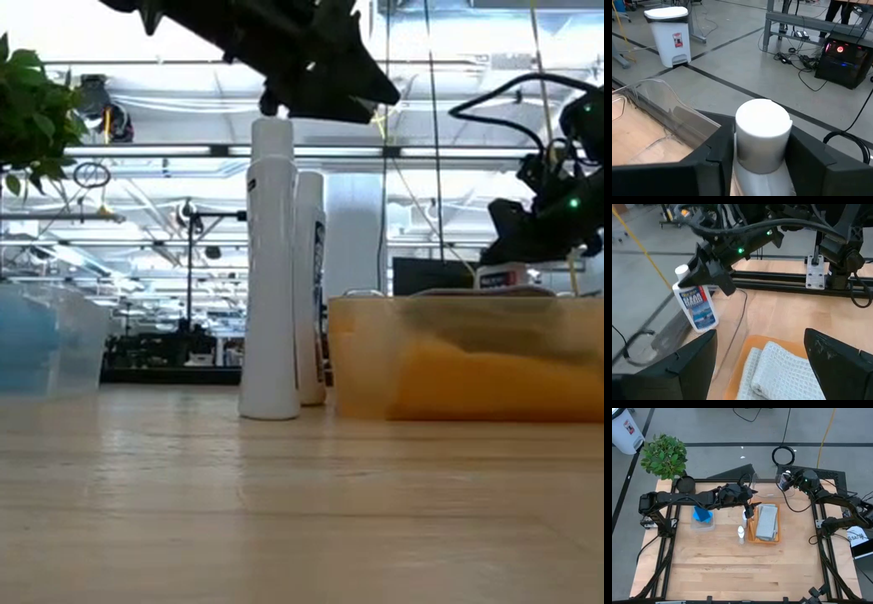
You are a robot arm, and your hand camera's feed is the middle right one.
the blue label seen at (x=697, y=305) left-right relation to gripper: left
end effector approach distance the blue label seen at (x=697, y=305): 26.5 cm
